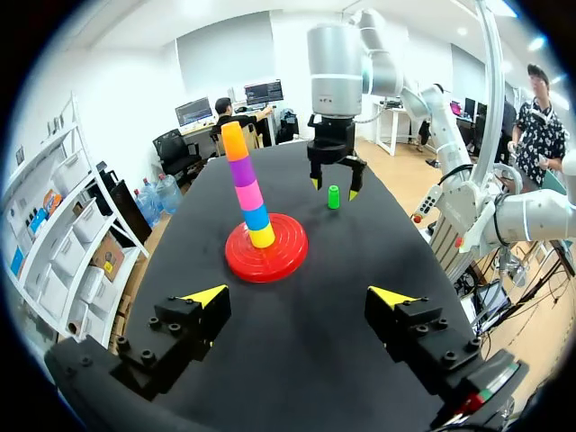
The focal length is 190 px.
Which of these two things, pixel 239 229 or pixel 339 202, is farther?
pixel 339 202

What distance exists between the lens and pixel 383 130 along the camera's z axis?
9.975 ft

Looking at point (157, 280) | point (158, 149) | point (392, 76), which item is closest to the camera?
point (392, 76)

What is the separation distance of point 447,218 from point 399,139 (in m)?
3.39

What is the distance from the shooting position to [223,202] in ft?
1.82

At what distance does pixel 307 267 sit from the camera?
0.34 metres

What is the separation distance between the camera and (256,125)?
2.46m

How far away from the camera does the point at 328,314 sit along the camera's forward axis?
10.52 inches

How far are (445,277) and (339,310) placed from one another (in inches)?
8.69

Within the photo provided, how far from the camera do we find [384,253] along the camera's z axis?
344 mm

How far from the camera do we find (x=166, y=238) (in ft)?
1.47

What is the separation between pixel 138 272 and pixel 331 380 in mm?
1770

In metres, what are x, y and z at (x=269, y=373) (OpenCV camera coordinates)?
(-0.038, 0.216, 0.199)

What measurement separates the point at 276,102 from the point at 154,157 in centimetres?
222.6

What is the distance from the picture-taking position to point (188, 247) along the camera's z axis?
0.41 metres

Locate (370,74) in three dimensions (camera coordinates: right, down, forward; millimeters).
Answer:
(143, -283, 267)

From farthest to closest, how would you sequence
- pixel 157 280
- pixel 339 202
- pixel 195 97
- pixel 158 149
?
1. pixel 195 97
2. pixel 158 149
3. pixel 339 202
4. pixel 157 280

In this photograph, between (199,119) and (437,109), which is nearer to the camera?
(437,109)

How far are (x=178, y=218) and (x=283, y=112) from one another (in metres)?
2.96

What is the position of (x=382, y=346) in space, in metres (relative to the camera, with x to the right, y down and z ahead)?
(0.124, 0.184, 0.210)

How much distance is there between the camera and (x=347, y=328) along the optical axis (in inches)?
9.58

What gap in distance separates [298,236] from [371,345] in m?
0.24

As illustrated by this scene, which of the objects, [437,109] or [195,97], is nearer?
[437,109]
